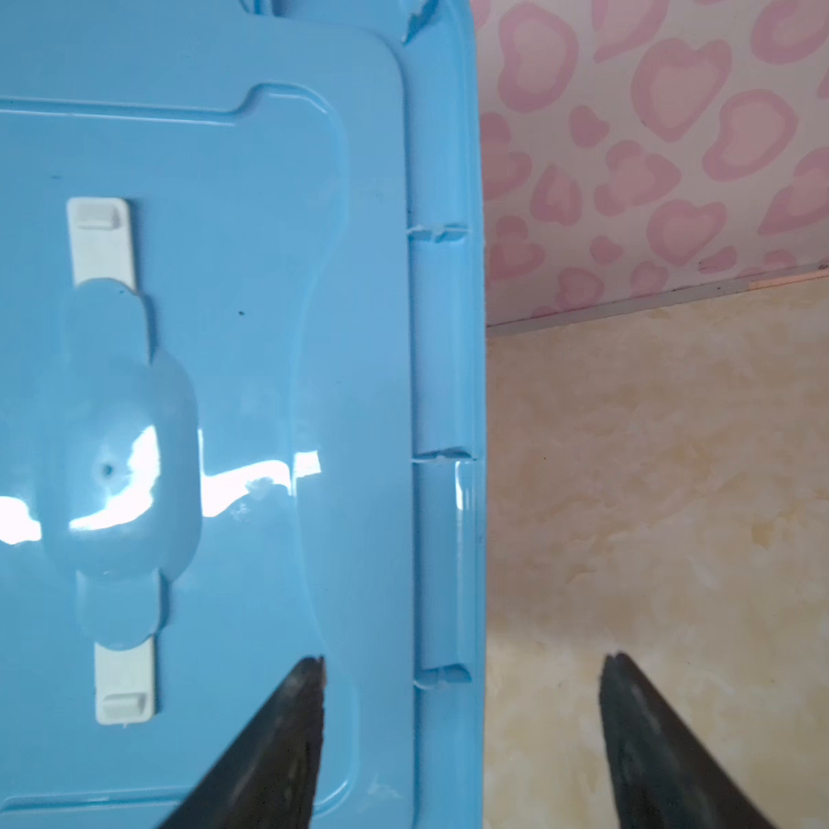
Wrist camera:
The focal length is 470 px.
Considering the location of the blue lid at [142, 412], what displacement along the camera's left/right, up/down and forward/back would the white latch at [97, 217] need to reach it?
right: 0.009 meters / down: 0.051 meters / forward: 0.006 meters
Is the white latch at [97, 217] broader than 0.03 meters?
no
